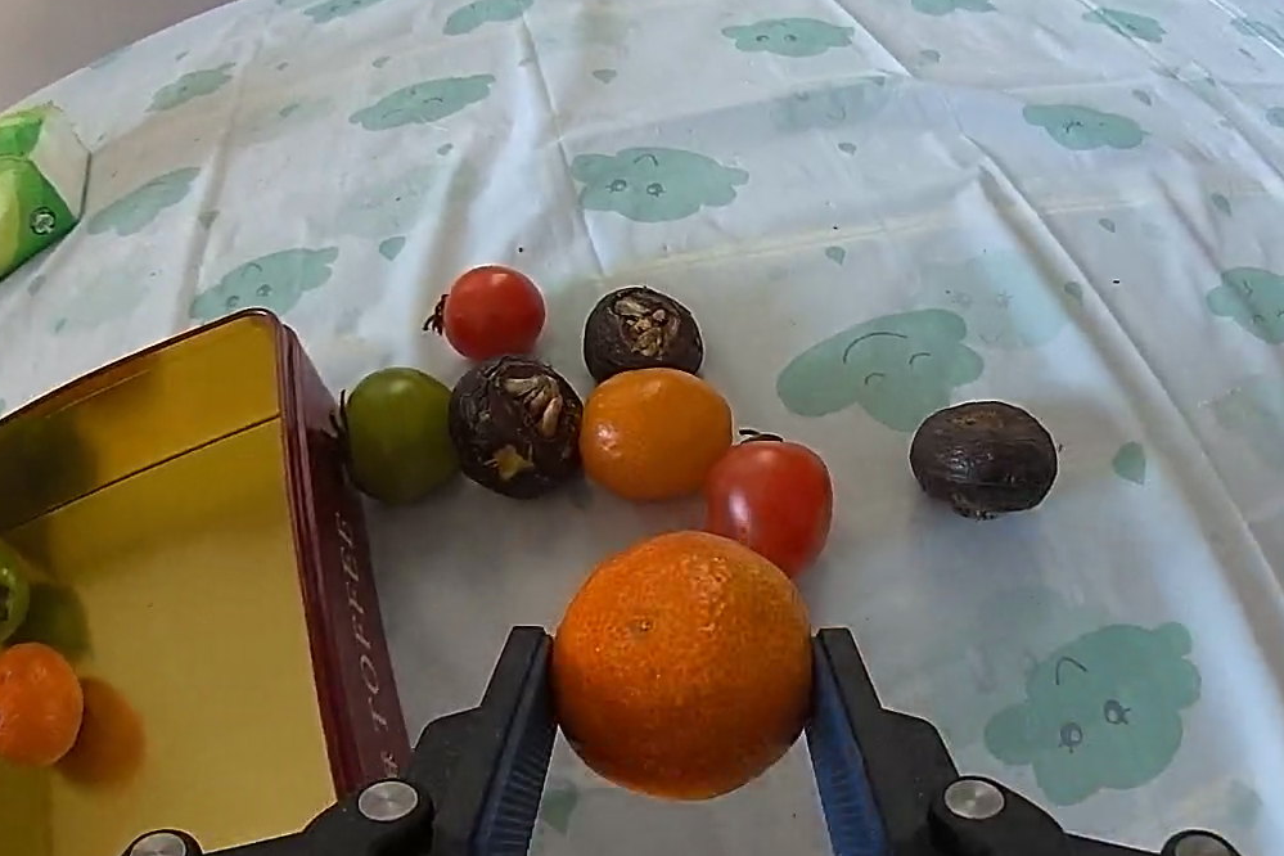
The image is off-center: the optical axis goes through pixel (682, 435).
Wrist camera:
Operator: How many meters is the big mandarin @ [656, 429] from the camera along each axis? The axes are x right, y up, z backward; give signed x, y, z.
Robot: (-0.007, 0.005, -0.197)
